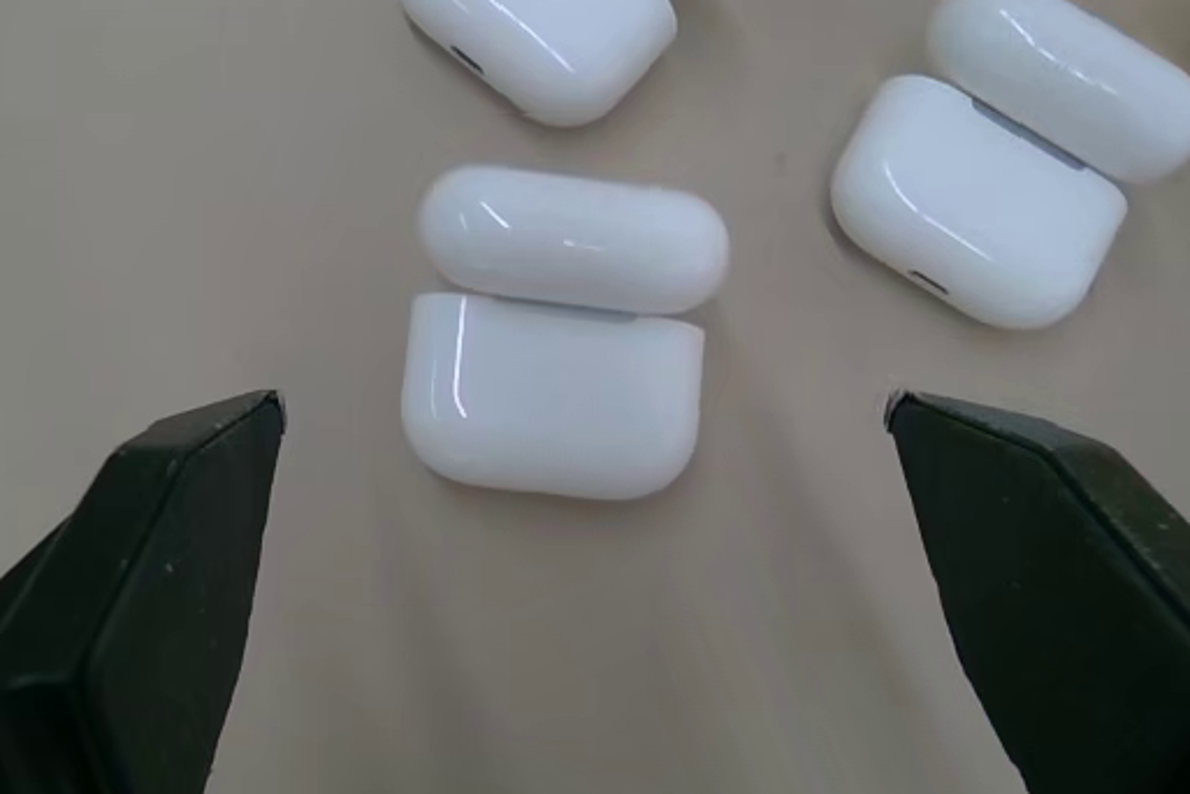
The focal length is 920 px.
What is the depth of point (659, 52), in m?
0.154
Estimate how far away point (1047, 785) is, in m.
0.072
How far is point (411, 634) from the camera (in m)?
0.138
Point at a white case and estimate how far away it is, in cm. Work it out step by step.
Position in the image: (968, 189)
Edges: (920, 283), (1105, 25)
Apparent size = √((1105 - 920)² + (283 - 25)²) = 317 px
Real size ≈ 5.0 cm
Distance = focal length · real size / apparent size = 920 · 5.0 / 317 = 14.5 cm
